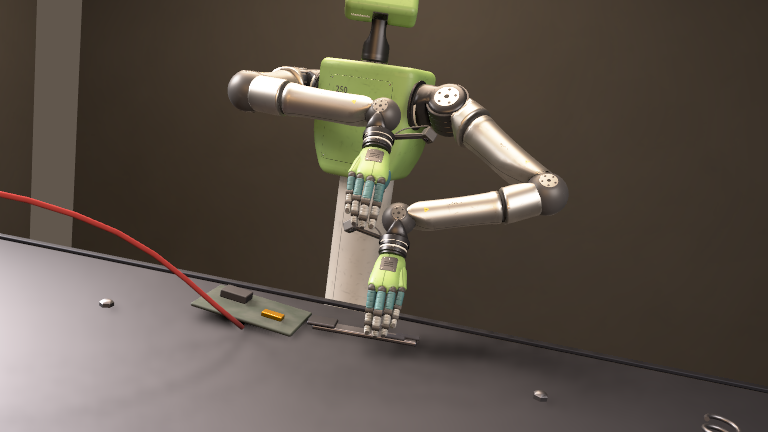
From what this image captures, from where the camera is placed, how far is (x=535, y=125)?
2992 millimetres

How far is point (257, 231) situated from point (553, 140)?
4.959ft

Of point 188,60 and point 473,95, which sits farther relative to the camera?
point 188,60

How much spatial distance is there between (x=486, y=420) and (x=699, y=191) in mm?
2229

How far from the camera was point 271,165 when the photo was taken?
128.96 inches

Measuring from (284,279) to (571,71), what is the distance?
1.703m

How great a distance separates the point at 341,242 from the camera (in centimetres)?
180.4

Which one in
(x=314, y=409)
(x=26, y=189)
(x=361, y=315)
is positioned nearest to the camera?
(x=314, y=409)

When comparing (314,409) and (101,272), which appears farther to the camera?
(101,272)

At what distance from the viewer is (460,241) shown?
124.04 inches

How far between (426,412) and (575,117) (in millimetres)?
2164

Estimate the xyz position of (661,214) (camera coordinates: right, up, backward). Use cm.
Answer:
(123.7, 0.7, -294.9)

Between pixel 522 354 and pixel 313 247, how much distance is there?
202.4 centimetres

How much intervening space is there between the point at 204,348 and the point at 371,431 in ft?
1.249

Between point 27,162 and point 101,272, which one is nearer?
point 101,272

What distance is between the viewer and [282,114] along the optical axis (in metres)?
1.444

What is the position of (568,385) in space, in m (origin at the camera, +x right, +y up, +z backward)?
(0.353, -0.325, -1.267)

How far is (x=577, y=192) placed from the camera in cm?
300.5

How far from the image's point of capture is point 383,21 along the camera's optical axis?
1670 millimetres

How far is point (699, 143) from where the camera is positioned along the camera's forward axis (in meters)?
2.868

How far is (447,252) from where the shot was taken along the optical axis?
10.408 feet

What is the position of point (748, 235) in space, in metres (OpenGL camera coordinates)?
(1.593, -0.085, -2.891)

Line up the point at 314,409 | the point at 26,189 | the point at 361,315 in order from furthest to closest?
1. the point at 26,189
2. the point at 361,315
3. the point at 314,409
